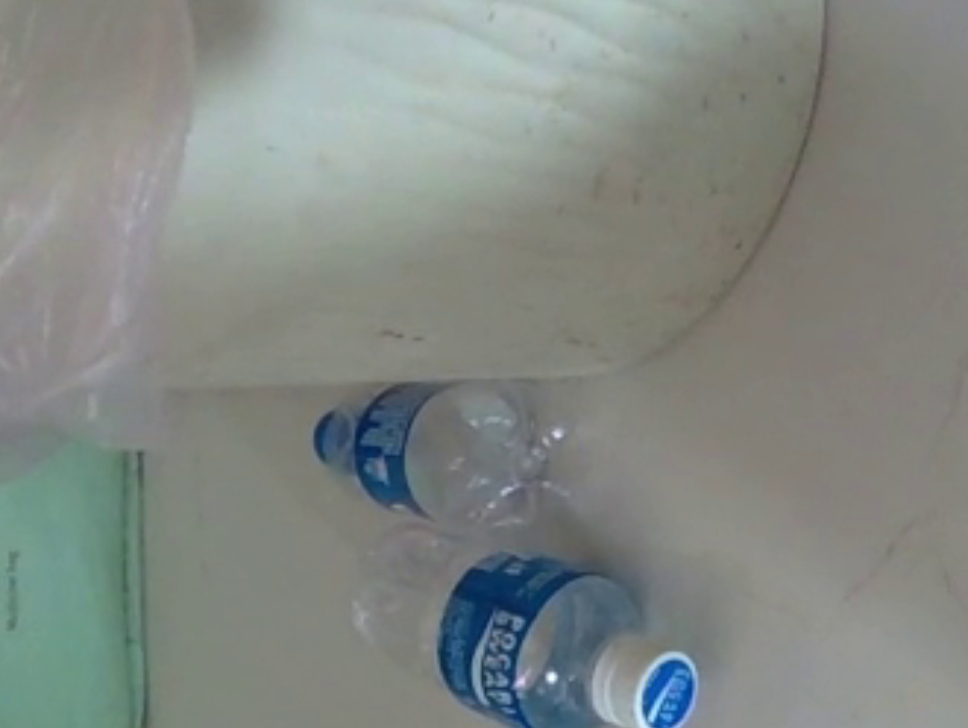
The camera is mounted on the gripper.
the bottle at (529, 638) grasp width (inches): 2.4
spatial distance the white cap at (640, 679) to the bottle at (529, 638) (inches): 1.7
